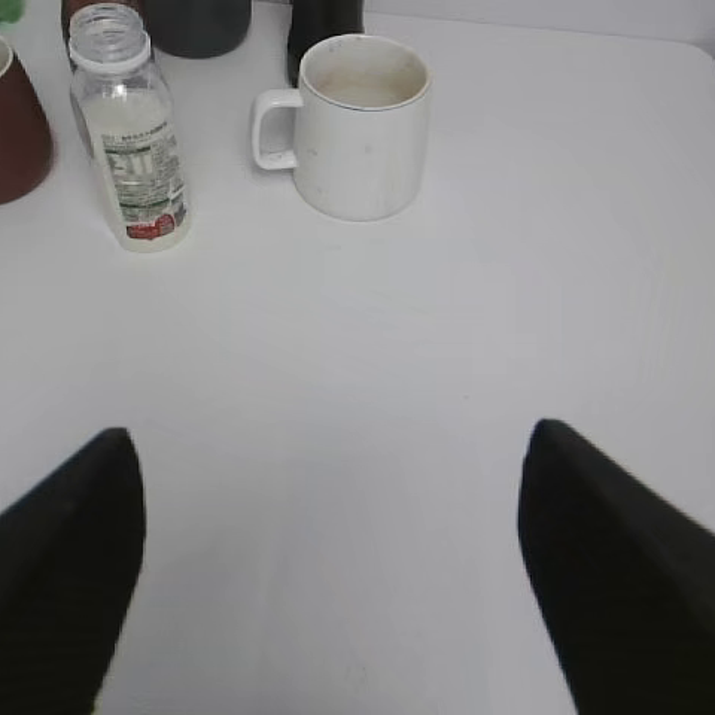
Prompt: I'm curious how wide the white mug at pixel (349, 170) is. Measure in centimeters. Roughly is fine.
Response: 11 centimeters

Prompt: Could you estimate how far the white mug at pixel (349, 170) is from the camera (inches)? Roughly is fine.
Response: 18 inches

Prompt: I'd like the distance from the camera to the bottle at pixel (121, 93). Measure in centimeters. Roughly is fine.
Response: 36 centimeters

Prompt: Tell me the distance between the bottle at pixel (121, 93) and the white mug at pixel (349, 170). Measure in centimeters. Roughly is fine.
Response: 15 centimeters

